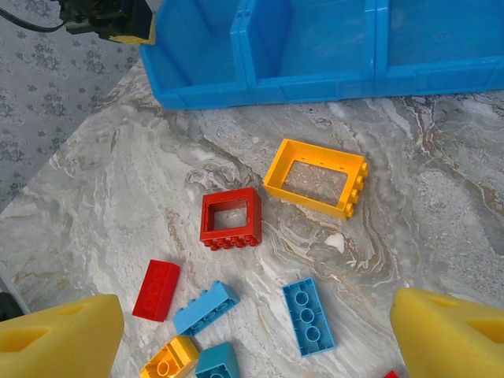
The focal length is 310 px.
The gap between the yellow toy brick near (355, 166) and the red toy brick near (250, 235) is 0.01 meters.
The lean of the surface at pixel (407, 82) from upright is 5 degrees.
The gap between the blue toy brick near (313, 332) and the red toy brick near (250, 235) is 0.06 meters.
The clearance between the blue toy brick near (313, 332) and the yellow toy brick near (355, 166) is 0.07 meters.
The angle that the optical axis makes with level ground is 56 degrees.
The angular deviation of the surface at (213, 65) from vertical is 88 degrees.
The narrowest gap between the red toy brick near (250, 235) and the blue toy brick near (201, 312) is 0.04 meters.
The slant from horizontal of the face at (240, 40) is 63 degrees.
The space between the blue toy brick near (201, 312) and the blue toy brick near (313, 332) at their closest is 0.05 meters.
